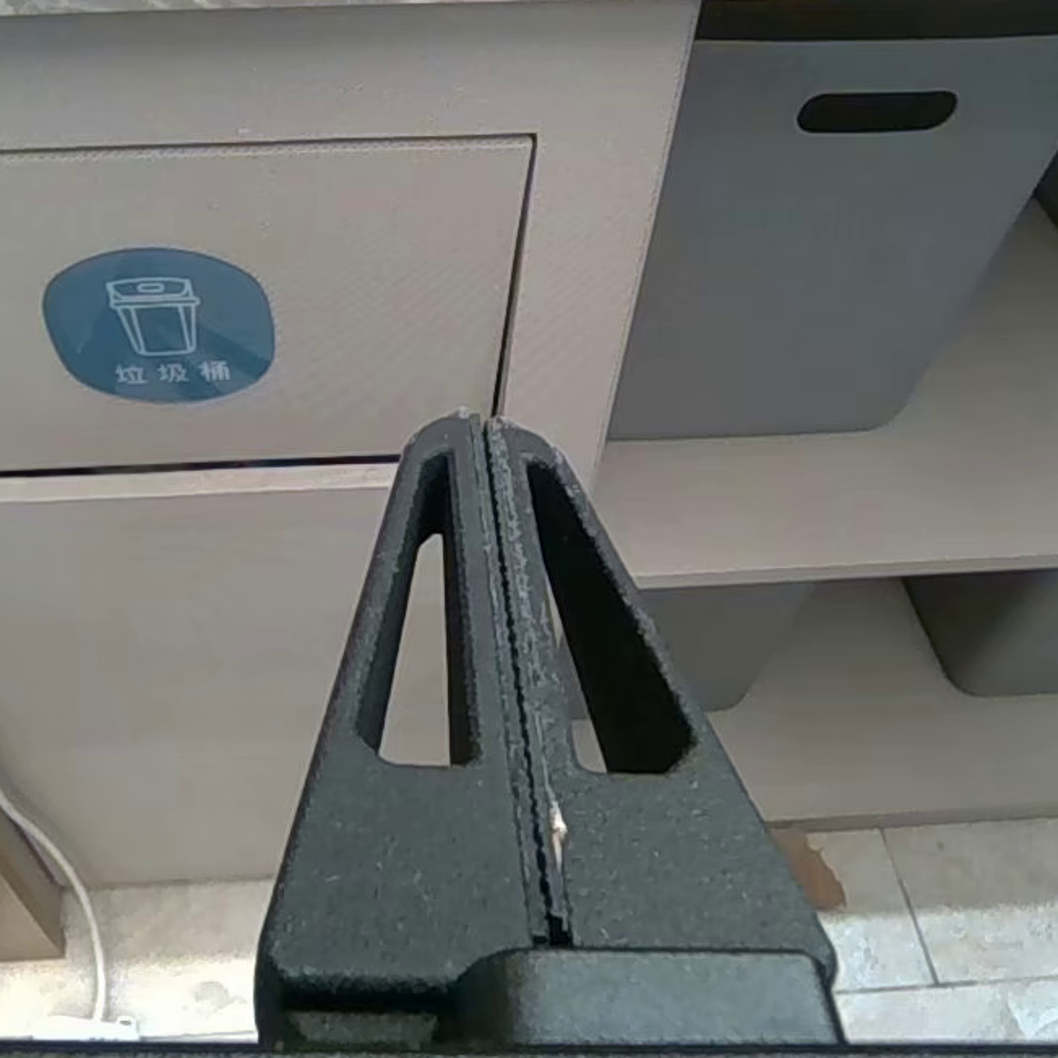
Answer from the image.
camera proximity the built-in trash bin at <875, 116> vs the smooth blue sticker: the smooth blue sticker
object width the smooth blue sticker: 9.9 centimeters
